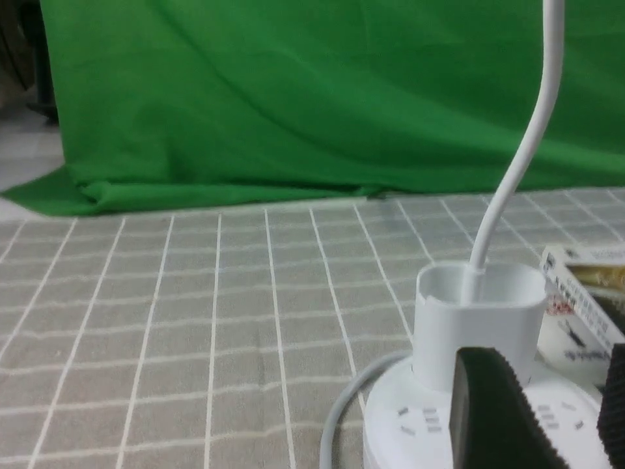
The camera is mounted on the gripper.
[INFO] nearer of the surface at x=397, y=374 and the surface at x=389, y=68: surface at x=397, y=374
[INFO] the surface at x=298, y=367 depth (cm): 39.8
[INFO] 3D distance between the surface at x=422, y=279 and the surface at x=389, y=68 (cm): 34.4
